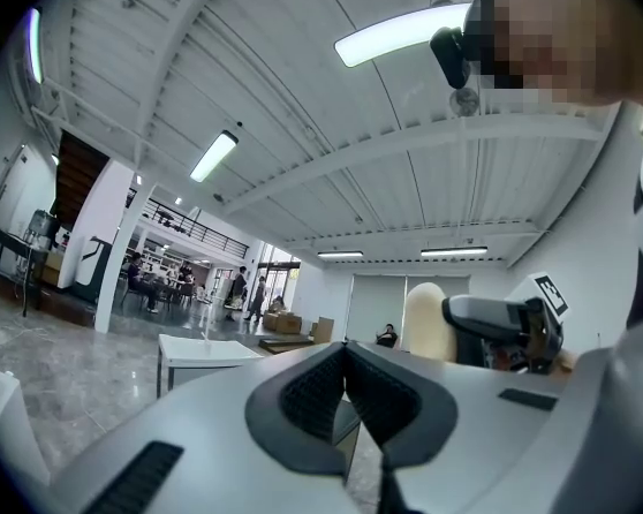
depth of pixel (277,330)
approx. 5.22 m
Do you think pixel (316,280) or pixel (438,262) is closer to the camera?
pixel (438,262)
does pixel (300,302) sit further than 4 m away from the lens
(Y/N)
Y
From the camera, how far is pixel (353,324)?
approx. 5.09 m
